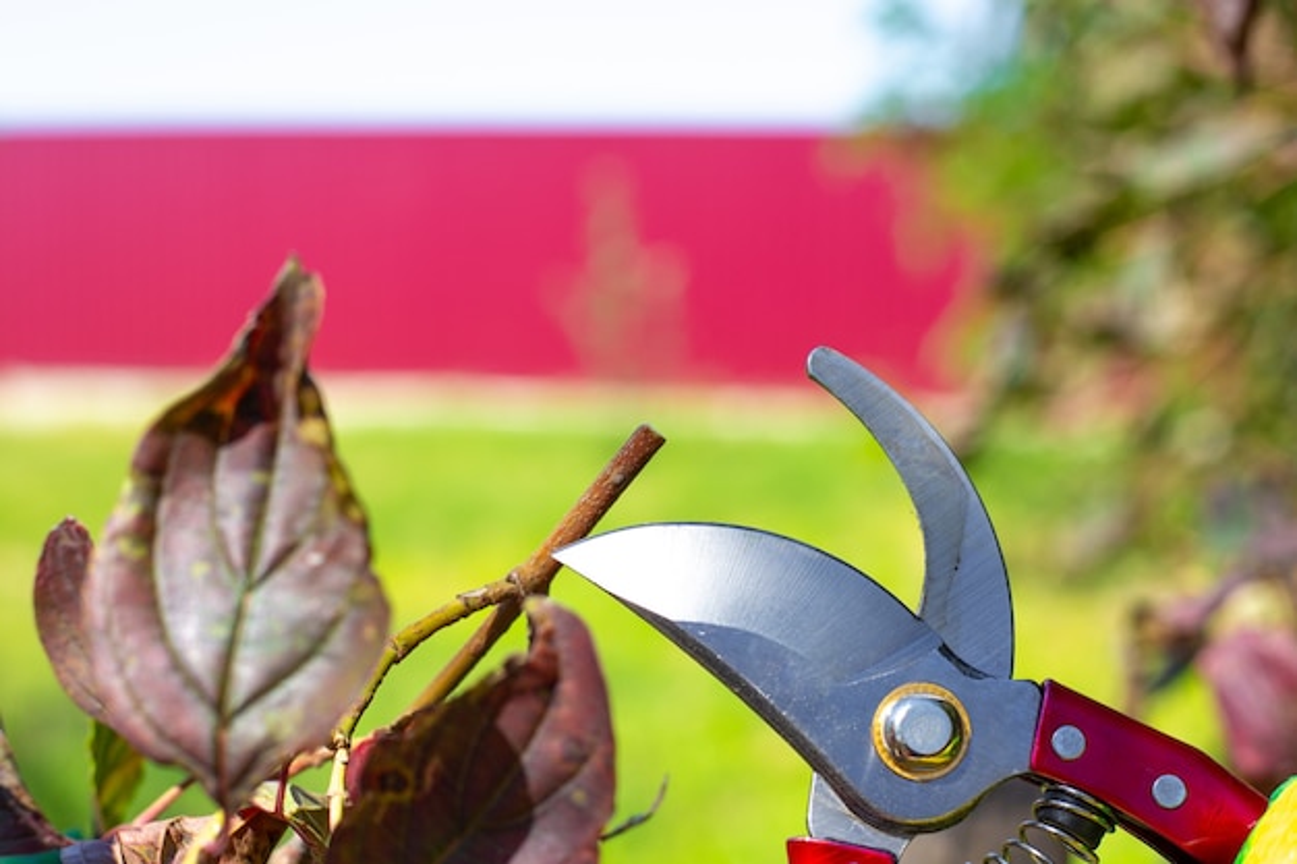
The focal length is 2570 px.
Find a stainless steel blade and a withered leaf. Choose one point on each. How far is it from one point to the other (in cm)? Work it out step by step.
Stainless steel blade: pixel (753, 603), depth ≈ 36.1 cm
Withered leaf: pixel (224, 572), depth ≈ 32.5 cm
Difference in the image plane ≈ 6.9 cm
Depth difference = 36.1 − 32.5 = 3.6 cm
Straight-line distance = √(difference in the image plane² + depth difference²) = √(6.9² + 3.6²) = 7.8 cm
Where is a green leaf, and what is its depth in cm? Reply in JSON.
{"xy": [112, 775], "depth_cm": 41.7}
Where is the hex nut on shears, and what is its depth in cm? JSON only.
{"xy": [920, 730], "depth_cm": 36.4}
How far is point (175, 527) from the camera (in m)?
0.327
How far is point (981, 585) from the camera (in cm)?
38.2
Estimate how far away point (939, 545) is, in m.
0.384
